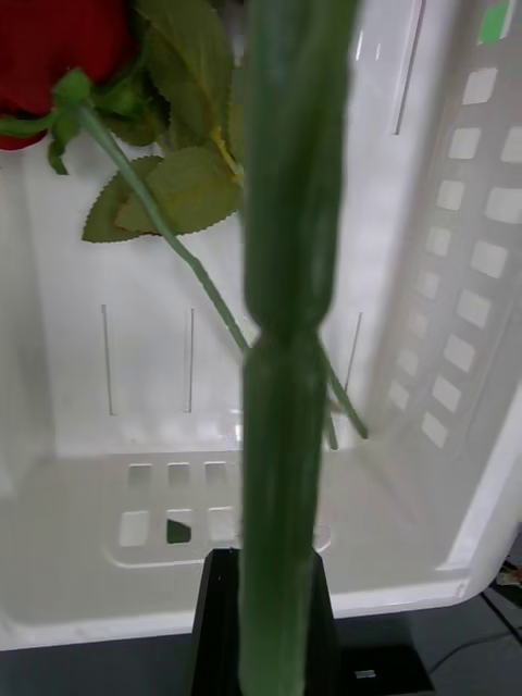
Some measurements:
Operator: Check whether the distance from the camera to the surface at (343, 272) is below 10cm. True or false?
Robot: false
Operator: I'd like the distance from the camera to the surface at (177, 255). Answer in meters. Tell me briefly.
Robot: The surface at (177, 255) lies at roughly 0.239m from the camera.
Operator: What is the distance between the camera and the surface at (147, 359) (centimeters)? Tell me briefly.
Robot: The depth of the surface at (147, 359) is 26.3cm.
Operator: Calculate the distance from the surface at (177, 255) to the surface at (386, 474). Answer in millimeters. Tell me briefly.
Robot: The Euclidean distance from the surface at (177, 255) to the surface at (386, 474) measures 199mm.
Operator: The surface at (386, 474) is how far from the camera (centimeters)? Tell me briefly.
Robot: The depth of the surface at (386, 474) is 29.1cm.
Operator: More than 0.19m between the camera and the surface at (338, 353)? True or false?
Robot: true
